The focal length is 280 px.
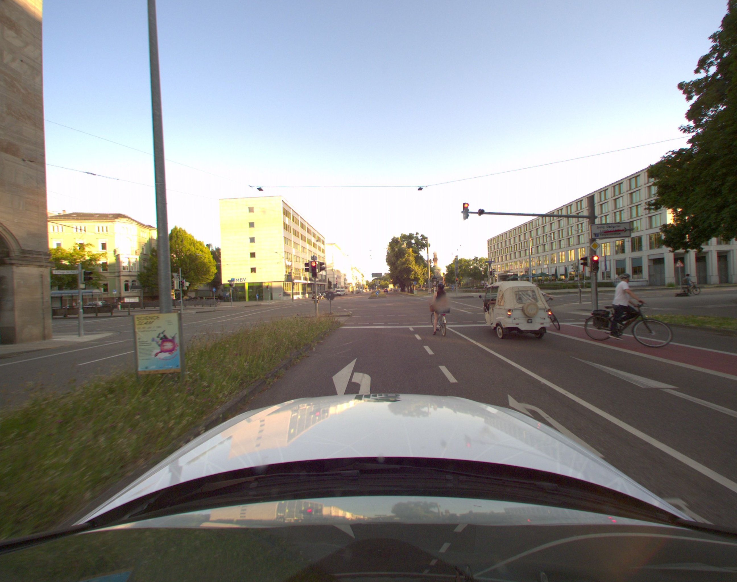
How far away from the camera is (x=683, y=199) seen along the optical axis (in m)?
14.1

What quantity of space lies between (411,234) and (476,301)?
5011cm

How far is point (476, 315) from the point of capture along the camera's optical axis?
15.6 meters

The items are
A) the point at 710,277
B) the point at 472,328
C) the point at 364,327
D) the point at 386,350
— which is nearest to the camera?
the point at 386,350

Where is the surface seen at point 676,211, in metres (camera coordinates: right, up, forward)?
(15.27, 3.90, 13.89)

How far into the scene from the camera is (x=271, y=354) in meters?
5.76

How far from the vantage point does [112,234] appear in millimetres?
51254

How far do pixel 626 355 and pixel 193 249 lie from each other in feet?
212

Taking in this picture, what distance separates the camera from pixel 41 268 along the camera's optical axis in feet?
39.3

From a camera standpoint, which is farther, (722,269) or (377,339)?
(722,269)

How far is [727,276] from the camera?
5072 centimetres

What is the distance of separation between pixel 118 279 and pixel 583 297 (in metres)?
69.7

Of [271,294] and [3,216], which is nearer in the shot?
[3,216]

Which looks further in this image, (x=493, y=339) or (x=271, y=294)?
(x=271, y=294)

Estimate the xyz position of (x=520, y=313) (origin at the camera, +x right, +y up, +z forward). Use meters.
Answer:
(4.25, -0.70, 7.99)

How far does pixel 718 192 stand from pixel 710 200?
1.32ft

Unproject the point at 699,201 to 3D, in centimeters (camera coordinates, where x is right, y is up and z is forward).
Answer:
(1431, 380, 1209)

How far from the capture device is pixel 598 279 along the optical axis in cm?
6653

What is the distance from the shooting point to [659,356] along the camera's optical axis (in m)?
5.86

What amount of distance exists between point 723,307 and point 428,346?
17018mm

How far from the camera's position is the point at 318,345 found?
7.56 m

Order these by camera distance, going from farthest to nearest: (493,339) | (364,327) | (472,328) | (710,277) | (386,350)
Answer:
(710,277) > (364,327) > (472,328) > (493,339) > (386,350)

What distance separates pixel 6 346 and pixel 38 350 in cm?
184
